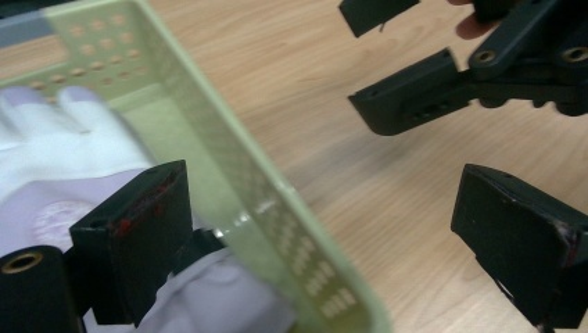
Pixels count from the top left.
> Answer this for the image: the spot at (x=67, y=115) closer to the camera than the spot at (x=165, y=279)?
Nope.
> I'd like the distance from the camera to the spot at (x=197, y=96). Measure in centimeters.
19.8
> i need the depth for the spot at (x=511, y=96)
Measure in centimeters.
10.1
